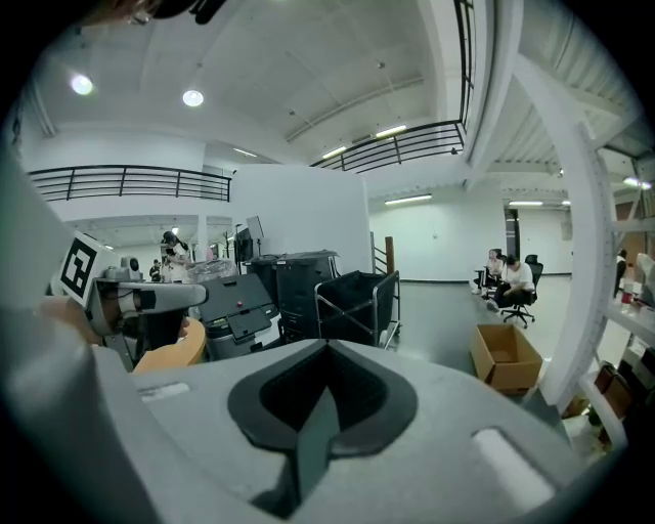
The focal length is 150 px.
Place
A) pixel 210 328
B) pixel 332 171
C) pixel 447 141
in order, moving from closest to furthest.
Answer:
1. pixel 210 328
2. pixel 332 171
3. pixel 447 141

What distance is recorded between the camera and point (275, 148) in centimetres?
472.9

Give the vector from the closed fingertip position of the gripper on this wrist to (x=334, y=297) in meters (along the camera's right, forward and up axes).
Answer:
(0.046, 1.067, -0.212)

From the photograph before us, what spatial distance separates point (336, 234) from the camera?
2.006m

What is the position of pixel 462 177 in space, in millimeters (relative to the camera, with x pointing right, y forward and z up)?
(2686, 2302, 1731)

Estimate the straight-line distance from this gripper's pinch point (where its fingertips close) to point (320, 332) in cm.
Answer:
125.9

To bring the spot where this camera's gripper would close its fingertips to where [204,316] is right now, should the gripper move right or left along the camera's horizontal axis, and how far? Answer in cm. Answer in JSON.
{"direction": "left", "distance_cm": 75.6}

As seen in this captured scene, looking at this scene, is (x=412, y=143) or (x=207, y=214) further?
(x=207, y=214)

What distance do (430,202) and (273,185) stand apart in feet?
12.683

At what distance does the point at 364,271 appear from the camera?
1.882 meters

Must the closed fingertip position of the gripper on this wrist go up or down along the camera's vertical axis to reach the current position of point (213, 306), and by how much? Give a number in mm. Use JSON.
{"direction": "down", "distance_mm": 229}

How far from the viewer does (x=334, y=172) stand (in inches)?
77.54

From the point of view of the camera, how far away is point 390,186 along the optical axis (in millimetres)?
3330

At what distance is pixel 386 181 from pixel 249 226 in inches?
120.54

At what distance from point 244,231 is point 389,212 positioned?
384.0cm

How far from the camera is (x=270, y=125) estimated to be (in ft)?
13.899

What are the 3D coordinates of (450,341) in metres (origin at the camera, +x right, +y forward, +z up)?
(1.336, 1.327, -0.861)

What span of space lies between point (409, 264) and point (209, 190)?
598.8 centimetres

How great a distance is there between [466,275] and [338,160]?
176.46 inches

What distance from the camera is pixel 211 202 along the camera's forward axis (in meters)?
3.375

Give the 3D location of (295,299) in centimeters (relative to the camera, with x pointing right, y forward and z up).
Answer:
(-32.3, 143.2, -34.7)

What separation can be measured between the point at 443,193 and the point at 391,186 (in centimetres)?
153.3

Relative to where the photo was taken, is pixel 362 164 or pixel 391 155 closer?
pixel 391 155

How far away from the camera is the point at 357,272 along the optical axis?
182.1cm

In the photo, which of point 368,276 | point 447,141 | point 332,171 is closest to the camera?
point 368,276

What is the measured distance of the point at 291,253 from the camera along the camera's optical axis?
2.395 meters

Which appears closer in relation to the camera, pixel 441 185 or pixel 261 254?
pixel 261 254
